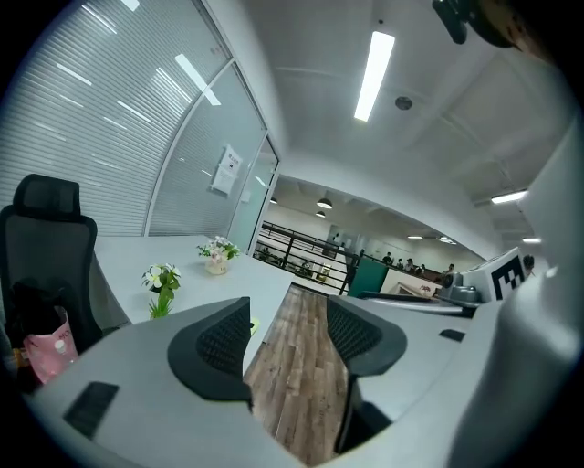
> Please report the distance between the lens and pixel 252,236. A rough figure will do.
9 ft
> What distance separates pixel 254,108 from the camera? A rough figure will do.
4 ft
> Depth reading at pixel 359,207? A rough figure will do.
13 ft
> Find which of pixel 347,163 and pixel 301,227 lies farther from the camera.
pixel 301,227
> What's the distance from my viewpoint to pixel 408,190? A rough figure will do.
7 ft
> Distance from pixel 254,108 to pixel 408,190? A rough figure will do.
10 ft
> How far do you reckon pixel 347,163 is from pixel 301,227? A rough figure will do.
7 ft
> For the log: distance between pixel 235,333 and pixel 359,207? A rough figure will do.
14 ft
